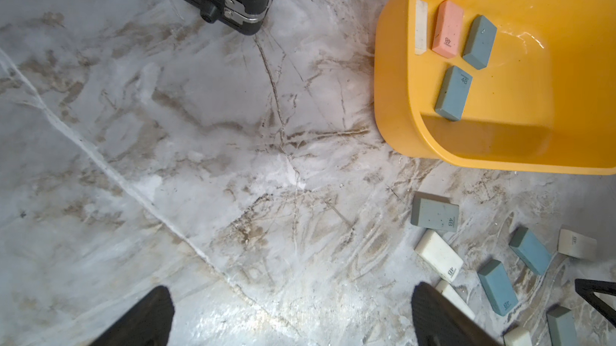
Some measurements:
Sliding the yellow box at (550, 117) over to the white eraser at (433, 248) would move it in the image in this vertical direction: down.
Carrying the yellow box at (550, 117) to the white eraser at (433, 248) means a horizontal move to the left in the frame.
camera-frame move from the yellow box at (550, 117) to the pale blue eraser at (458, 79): 4.9 in left, 1.1 in up and 1.4 in back
